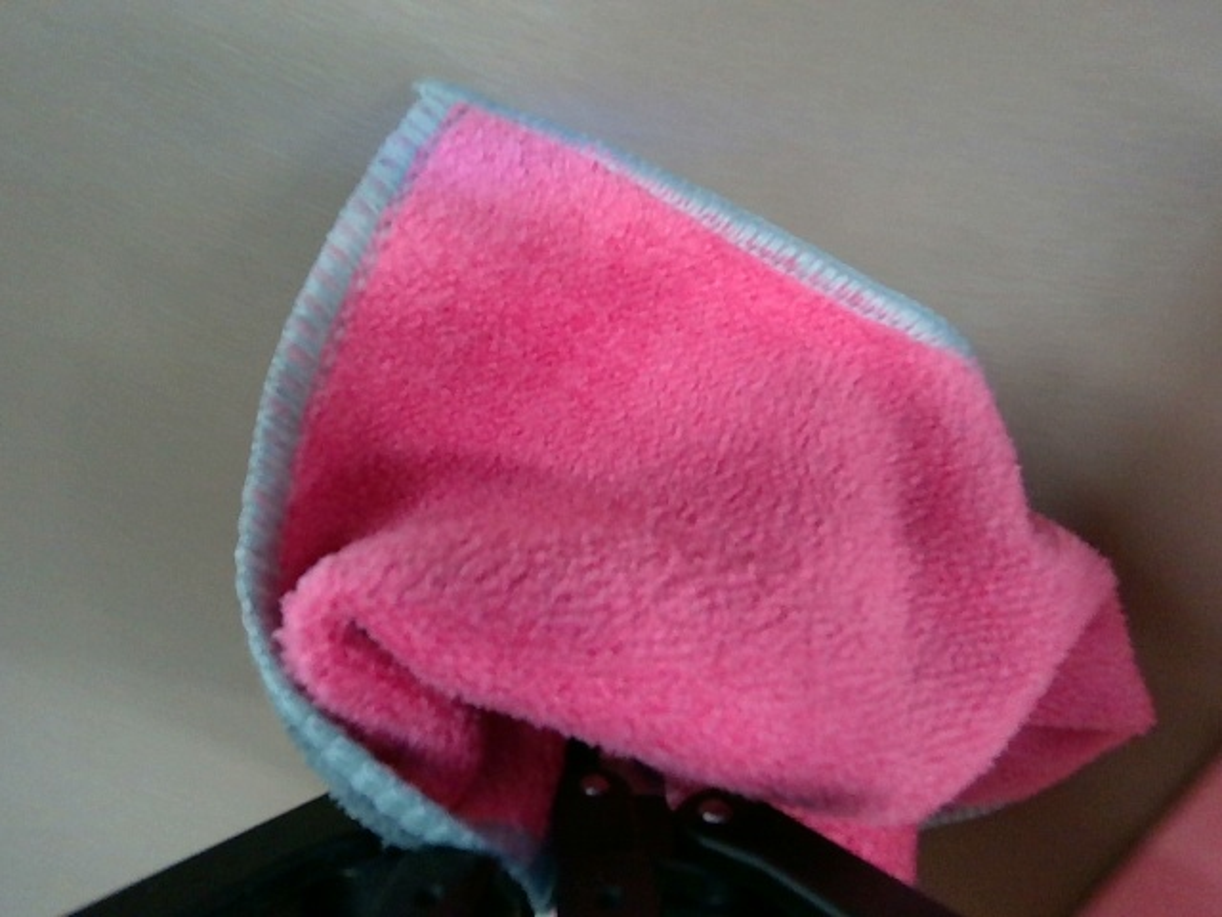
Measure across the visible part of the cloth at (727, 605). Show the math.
Physical size ≈ 16.1 cm
Endpoints: (268, 379), (1067, 773)
Size in the image = sqrt((1067 - 268)^2 + (773 - 379)^2) = 891 px
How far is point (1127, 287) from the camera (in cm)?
12.4
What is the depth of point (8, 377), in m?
0.14
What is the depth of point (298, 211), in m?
0.13
